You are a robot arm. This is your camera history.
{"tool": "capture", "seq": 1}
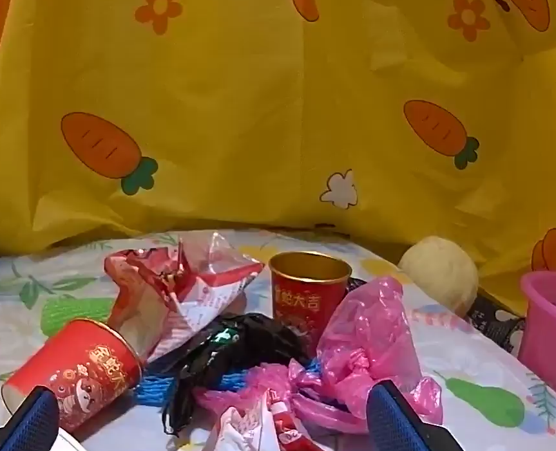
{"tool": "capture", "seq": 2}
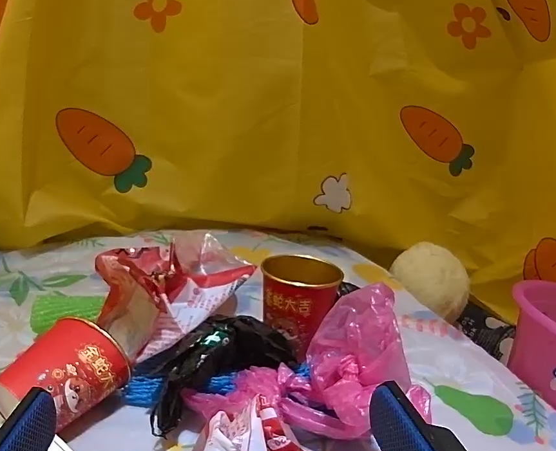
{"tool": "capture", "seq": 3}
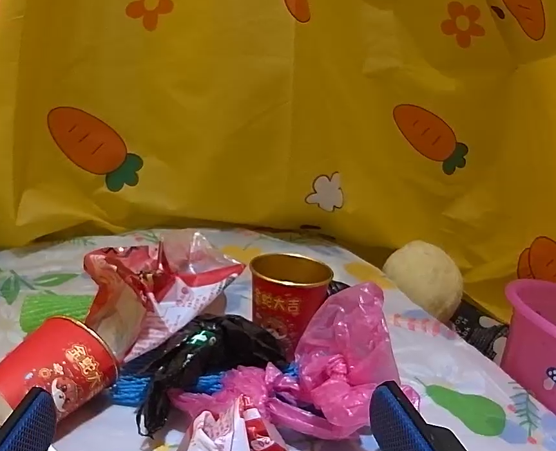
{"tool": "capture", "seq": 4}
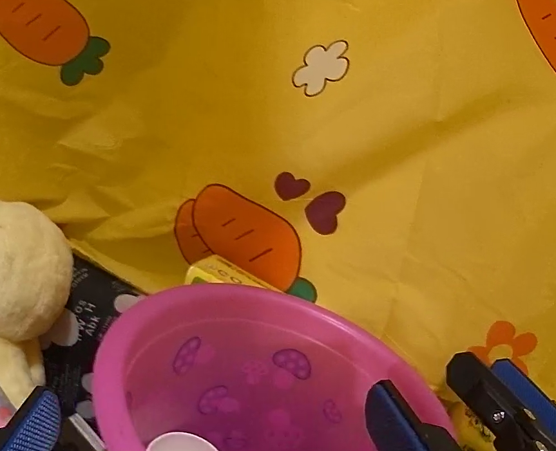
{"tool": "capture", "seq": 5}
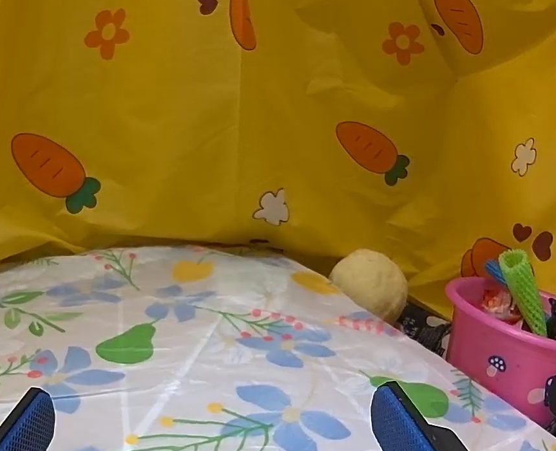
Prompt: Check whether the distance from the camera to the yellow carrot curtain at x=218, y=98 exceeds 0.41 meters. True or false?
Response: true

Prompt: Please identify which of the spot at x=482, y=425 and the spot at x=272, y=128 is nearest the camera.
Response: the spot at x=482, y=425

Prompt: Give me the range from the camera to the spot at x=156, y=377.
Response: about 0.324 meters

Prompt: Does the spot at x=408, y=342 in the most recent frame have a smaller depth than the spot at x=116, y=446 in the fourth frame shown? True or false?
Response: false

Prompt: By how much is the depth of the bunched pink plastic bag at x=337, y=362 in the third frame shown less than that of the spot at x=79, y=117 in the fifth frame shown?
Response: 0.287 meters

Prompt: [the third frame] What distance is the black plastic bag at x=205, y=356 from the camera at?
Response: about 0.242 meters

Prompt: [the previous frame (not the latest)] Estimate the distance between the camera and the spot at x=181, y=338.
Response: about 0.278 meters

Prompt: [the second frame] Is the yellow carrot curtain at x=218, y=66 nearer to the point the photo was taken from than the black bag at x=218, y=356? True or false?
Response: false

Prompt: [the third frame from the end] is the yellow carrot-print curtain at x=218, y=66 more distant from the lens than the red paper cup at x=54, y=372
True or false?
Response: true

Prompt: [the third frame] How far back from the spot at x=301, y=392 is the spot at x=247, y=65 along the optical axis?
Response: about 0.232 meters

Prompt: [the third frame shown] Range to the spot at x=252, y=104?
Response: about 0.503 meters

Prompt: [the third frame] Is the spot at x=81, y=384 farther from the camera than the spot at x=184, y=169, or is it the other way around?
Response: the spot at x=184, y=169

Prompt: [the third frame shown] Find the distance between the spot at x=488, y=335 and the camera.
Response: about 0.614 meters

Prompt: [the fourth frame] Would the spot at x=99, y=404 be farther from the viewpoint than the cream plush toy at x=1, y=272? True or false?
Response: false

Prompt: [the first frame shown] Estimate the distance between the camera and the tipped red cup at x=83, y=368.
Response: about 0.219 meters

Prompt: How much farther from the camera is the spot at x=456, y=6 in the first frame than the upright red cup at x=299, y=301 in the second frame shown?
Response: 0.239 meters

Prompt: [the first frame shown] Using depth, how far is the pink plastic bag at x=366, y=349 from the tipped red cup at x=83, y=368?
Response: about 0.189 meters

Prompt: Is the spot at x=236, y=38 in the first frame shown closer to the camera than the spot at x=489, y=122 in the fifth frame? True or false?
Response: true

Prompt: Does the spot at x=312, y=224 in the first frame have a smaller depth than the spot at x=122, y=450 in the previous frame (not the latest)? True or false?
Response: false

